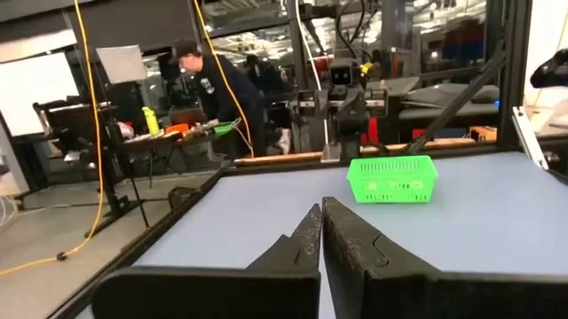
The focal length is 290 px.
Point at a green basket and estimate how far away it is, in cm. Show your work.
Pixel: (389, 180)
Edge pixels: (348, 179), (435, 179)
Apparent size = 435 - 348 = 87 px
Real size ≈ 14.5 cm
Distance = focal length · real size / apparent size = 290 · 14.5 / 87 = 48.3 cm
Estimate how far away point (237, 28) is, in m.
3.07
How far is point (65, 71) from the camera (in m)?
3.25
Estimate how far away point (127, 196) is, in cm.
308.7
